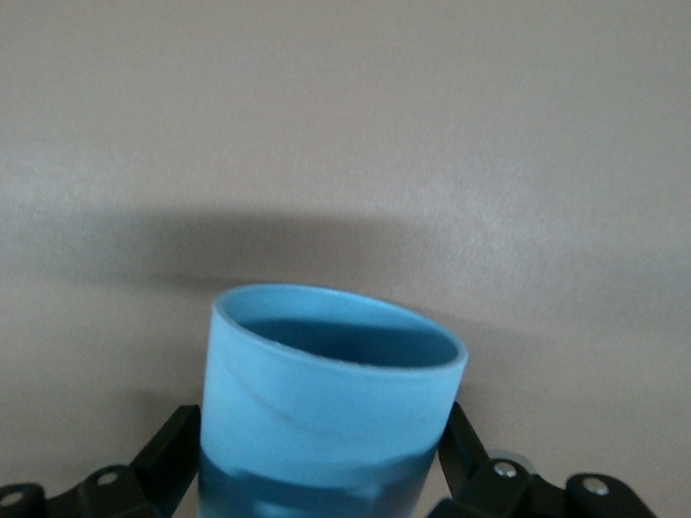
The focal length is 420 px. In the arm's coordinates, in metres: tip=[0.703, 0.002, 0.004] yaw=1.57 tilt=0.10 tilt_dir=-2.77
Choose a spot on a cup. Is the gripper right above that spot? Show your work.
Cup: pixel (329, 406)
Where the gripper would land: (320, 412)
Gap right in the image ≈ 0.009 m
Gap up in the image ≈ 0.027 m
Image right, in the arm's axes = (cos(yaw), sin(yaw)) = (cos(1.57), sin(1.57)) = (0.001, 1.000)
Image up, in the arm's axes = (-sin(yaw), cos(yaw)) = (-1.000, 0.001)
Move = gap right × image right + gap up × image up = 0.009 × (0.001, 1.000) + 0.027 × (-1.000, 0.001) = (-0.027, 0.009) m
Target = tip + move = (0.703, 0.002) + (-0.027, 0.009) = (0.676, 0.011) m
Distance to move = √((-0.027)² + 0.009²) = 0.028 m
Lined up (within 0.02 m)? 0.028 ≥ 0.02, so no
